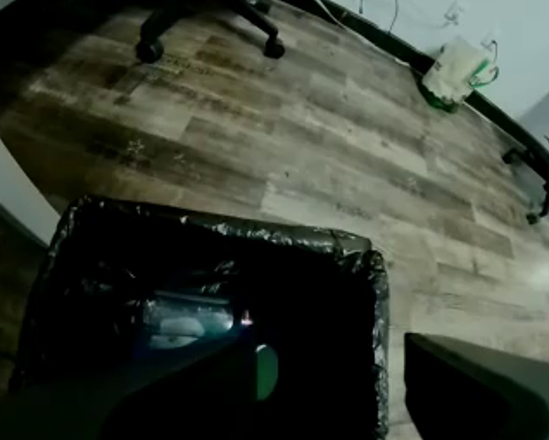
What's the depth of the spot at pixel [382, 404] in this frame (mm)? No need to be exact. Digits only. 168
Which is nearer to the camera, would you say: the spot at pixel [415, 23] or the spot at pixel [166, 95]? spot at pixel [166, 95]
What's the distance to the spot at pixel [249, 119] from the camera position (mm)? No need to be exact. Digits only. 652
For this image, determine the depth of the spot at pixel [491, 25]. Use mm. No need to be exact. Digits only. 800
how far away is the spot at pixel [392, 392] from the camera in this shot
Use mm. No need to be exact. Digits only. 446
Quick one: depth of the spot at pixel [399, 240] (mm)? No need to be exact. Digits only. 616
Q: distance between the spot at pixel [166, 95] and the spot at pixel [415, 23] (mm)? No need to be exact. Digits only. 1166
